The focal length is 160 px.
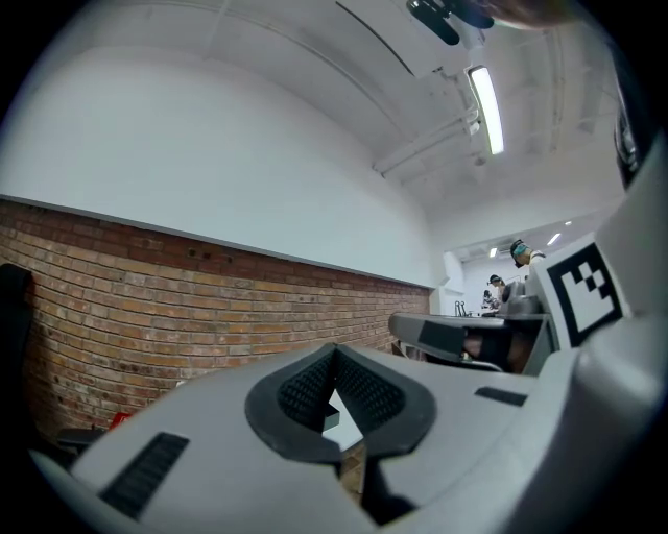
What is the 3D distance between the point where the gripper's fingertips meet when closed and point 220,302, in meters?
0.819

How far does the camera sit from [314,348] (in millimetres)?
101

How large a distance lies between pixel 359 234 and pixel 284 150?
85.5cm

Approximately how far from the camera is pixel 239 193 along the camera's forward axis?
2.277 ft

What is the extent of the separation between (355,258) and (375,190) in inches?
38.81

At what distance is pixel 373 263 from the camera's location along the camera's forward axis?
4.407 feet

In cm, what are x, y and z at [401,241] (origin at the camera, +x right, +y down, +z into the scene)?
(82.4, -31.4, 184.8)

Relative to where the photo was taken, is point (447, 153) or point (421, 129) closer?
point (421, 129)

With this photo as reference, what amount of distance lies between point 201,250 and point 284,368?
87.6 centimetres

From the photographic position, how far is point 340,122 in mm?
1490

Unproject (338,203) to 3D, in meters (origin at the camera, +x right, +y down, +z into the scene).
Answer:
(0.032, -0.497, 1.191)

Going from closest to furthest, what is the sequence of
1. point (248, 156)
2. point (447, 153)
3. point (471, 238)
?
point (248, 156), point (447, 153), point (471, 238)

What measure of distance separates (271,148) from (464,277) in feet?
26.246

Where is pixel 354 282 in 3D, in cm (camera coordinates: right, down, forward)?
(17.0, 13.2, 134.2)

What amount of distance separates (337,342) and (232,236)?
0.977 meters

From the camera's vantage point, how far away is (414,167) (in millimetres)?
2134

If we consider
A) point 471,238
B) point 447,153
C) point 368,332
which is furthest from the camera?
point 471,238

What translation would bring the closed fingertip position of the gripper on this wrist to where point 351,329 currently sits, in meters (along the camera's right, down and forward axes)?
(0.126, 0.452, 1.110)

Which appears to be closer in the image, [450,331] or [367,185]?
[450,331]

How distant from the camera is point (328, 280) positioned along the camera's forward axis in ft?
3.808

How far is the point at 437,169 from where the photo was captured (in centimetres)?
214.9

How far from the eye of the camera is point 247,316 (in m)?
0.752

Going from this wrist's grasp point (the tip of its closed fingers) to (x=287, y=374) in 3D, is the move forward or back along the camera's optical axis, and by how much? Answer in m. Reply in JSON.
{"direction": "back", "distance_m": 0.045}

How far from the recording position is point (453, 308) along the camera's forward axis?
15.161ft

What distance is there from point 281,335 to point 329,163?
1377 mm

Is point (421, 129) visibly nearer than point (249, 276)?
No

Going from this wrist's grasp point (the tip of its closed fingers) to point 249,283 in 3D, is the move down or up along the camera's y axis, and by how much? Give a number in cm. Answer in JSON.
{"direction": "down", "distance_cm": 3.6}
